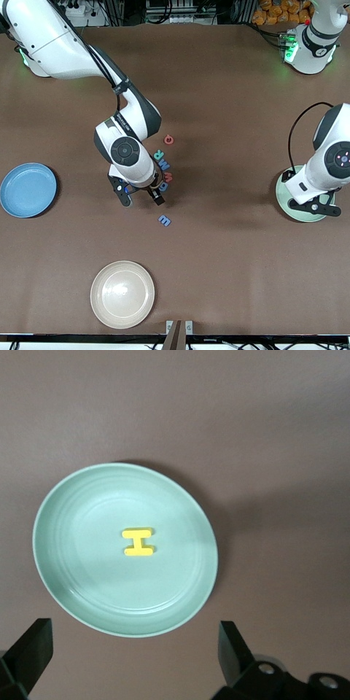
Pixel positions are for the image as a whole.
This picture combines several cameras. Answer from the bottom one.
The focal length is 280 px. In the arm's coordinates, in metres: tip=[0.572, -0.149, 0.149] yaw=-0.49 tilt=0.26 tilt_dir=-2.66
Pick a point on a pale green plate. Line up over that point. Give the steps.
Pale green plate: pixel (71, 583)
Spot straight below the gripper: (165, 544)
Error right in the image ≈ -0.112 m
Error up in the image ≈ -0.054 m
Image right, in the arm's axes = (cos(yaw), sin(yaw)) = (cos(-0.49), sin(-0.49)) = (0.882, -0.471)
Image up, in the arm's axes = (-sin(yaw), cos(yaw)) = (0.471, 0.882)
Move = error right · image right + error up · image up = -0.112 · (0.882, -0.471) + (-0.054) · (0.471, 0.882) = (-0.124, 0.005) m
New position = tip + move = (0.572, -0.149) + (-0.124, 0.005) = (0.448, -0.144) m
Length of the move = √((-0.124)² + 0.005²) = 0.124 m
Lined up before moving (within 0.02 m)? 0.124 ≥ 0.02, so no
